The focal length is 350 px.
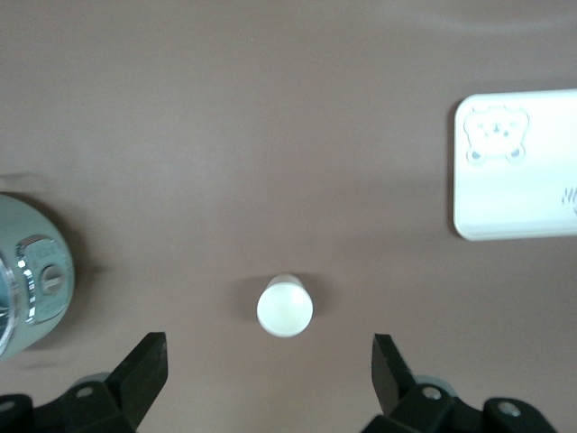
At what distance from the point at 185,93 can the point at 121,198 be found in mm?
194

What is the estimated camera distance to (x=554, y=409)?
0.608 meters

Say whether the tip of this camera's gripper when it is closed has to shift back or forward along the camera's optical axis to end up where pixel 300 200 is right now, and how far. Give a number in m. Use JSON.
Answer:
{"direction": "forward", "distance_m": 0.391}

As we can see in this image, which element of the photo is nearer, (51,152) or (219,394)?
(51,152)

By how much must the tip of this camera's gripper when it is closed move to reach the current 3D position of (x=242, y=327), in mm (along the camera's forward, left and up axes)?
(418, 70, -116)

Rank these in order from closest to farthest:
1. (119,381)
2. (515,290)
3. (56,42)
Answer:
(119,381) → (56,42) → (515,290)

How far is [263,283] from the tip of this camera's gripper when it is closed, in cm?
41.3

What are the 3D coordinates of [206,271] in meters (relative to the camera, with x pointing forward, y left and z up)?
(0.569, 0.138, -0.082)

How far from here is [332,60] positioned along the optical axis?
52.7 centimetres

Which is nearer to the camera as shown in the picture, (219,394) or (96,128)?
(96,128)

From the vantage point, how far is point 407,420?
0.312 feet

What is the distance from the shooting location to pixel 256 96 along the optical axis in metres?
0.533

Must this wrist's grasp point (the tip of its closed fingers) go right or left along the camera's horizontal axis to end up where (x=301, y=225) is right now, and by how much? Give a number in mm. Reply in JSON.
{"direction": "right", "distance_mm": 27}

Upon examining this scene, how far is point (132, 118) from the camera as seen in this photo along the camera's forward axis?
535mm

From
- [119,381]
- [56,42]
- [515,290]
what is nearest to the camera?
[119,381]

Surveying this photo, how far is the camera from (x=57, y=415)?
0.104 metres

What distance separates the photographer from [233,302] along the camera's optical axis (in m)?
0.577

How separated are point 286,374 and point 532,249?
0.460m

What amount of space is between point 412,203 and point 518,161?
179 mm

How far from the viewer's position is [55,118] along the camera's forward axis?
53.4 cm

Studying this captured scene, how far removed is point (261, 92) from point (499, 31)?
1.221 feet

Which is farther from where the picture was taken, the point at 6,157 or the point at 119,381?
the point at 6,157

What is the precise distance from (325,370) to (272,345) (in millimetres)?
101

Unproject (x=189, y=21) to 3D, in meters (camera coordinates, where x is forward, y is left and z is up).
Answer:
(0.517, 0.152, 0.297)

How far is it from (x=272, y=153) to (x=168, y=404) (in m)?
0.465

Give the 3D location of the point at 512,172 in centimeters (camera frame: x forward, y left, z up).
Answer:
(55.0, -35.1, 7.6)

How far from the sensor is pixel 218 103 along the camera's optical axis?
534mm
